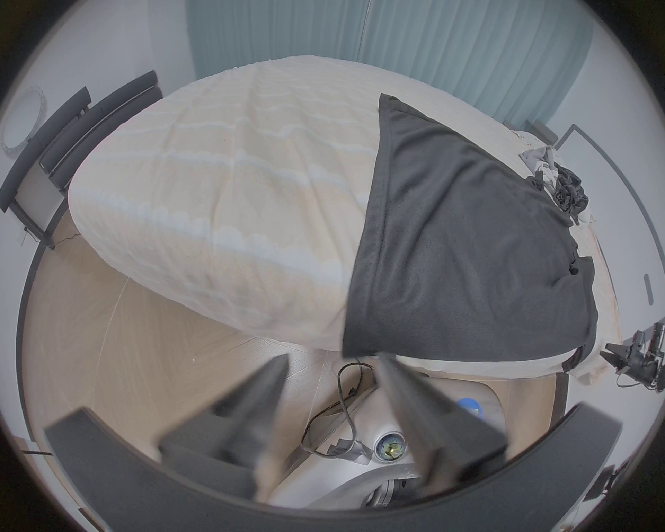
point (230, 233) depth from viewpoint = 118 mm.
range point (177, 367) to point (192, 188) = 564 mm.
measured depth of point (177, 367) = 387 mm.
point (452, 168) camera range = 184 mm.
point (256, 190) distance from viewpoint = 131 mm.
